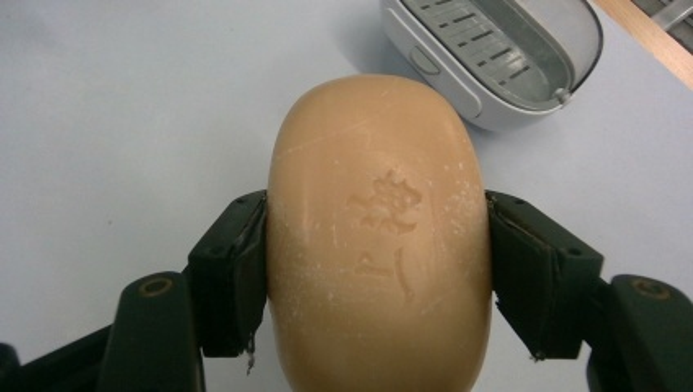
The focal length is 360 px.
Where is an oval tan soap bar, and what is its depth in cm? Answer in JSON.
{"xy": [378, 257], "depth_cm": 6.9}
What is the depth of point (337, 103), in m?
0.080
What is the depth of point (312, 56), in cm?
23.7
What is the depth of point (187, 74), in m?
0.224
